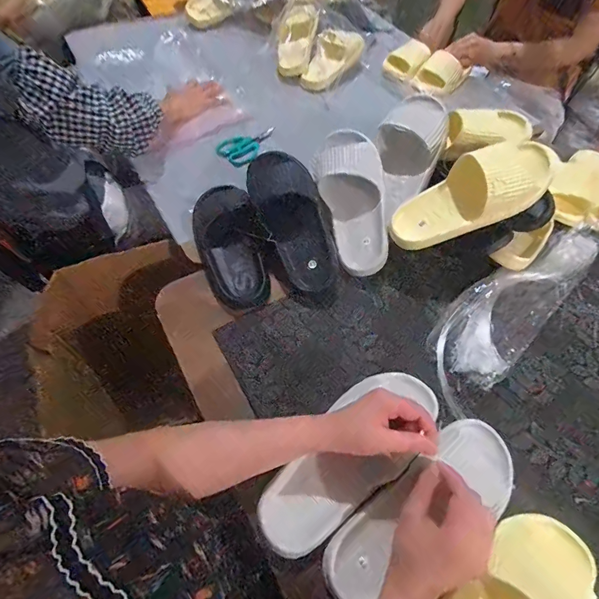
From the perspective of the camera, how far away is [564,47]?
1053 millimetres

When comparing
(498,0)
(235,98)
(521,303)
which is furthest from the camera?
(498,0)

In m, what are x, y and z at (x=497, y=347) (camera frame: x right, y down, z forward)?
(0.306, 0.074, 0.561)

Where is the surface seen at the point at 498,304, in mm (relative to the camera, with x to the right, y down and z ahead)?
(321, 8, 586)

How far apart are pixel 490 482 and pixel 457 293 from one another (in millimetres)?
274

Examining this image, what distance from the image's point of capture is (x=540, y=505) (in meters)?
0.449

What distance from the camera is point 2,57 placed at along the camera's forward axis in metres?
0.476

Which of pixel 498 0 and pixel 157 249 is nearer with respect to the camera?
pixel 157 249

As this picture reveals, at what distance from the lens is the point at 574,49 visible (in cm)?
106.0

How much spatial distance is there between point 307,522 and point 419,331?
31.6 cm

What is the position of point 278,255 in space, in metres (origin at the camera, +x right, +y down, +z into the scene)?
(-0.034, -0.072, 0.599)

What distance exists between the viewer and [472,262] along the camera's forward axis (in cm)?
58.4

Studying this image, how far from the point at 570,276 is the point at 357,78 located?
27.20 inches

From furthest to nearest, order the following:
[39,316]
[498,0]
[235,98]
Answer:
1. [498,0]
2. [235,98]
3. [39,316]

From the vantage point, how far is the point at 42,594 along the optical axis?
19.1 cm

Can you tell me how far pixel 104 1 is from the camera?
1.129 meters

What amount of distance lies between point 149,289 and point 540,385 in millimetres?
705

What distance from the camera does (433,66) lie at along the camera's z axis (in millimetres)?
957

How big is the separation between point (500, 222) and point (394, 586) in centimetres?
49.3

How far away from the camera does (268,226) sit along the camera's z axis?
1.976 feet

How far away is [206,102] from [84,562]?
0.843 meters

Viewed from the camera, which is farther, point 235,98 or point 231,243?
point 235,98

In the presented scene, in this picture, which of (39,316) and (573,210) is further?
(573,210)
